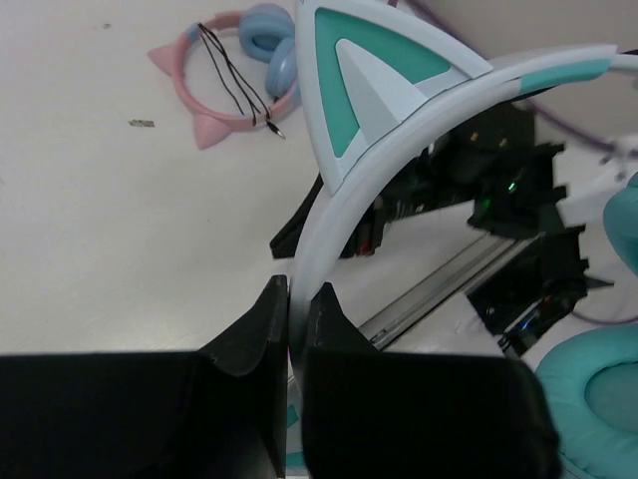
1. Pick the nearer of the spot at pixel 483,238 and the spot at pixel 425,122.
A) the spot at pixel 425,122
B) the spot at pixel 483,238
A
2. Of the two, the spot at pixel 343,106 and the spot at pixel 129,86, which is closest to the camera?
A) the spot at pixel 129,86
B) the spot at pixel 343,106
B
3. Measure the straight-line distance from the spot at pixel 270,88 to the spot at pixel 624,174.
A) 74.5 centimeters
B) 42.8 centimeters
B
